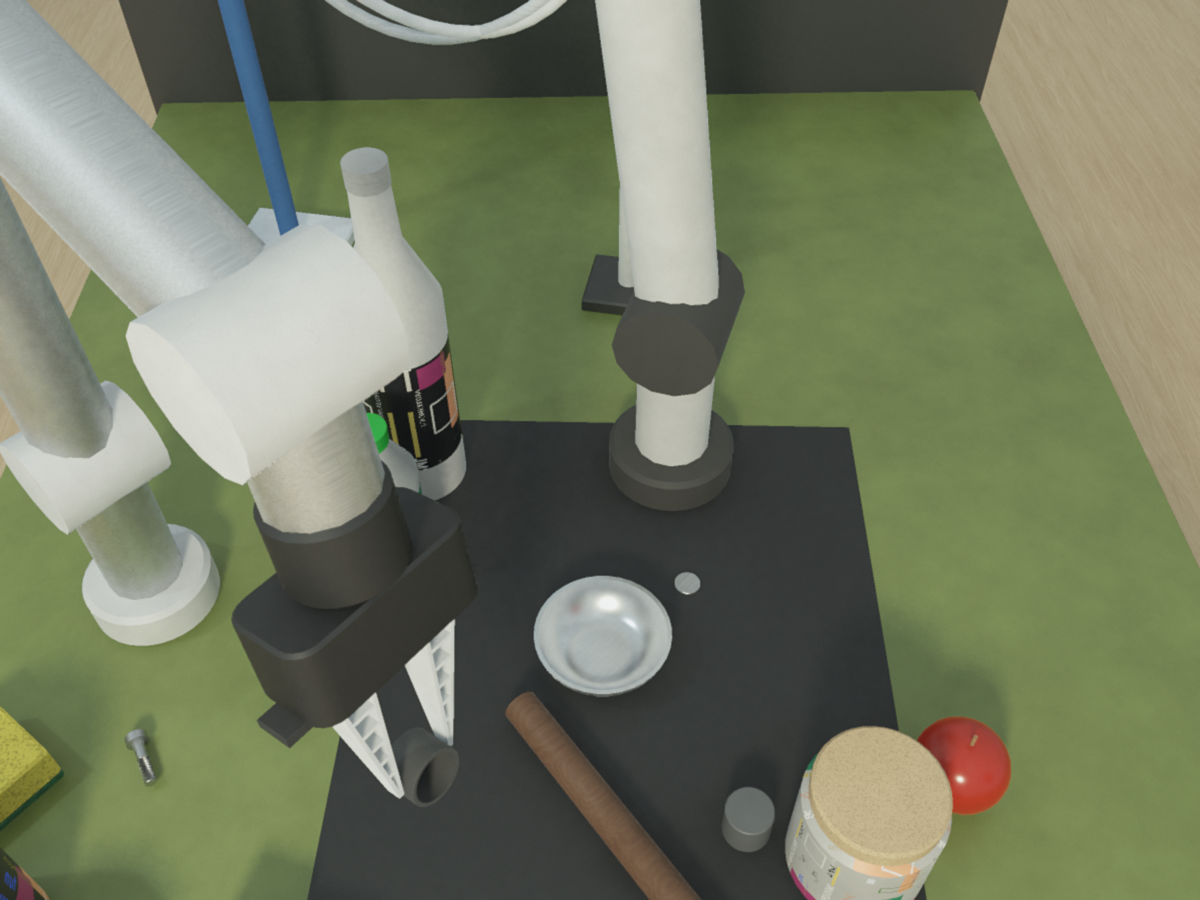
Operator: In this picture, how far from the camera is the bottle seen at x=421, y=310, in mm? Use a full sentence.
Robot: In camera coordinates, the bottle seen at x=421, y=310 has a depth of 781 mm.
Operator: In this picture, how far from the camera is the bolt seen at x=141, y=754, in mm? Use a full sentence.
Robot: In camera coordinates, the bolt seen at x=141, y=754 has a depth of 757 mm.
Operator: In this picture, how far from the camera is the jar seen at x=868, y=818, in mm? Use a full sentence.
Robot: In camera coordinates, the jar seen at x=868, y=818 has a depth of 631 mm.
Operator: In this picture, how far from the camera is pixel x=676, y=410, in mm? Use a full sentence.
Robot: In camera coordinates, pixel x=676, y=410 has a depth of 848 mm.
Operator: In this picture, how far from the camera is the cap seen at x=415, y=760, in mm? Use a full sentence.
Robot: In camera coordinates, the cap seen at x=415, y=760 has a depth of 580 mm.
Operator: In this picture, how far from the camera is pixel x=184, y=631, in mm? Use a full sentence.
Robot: In camera coordinates, pixel x=184, y=631 has a depth of 828 mm.
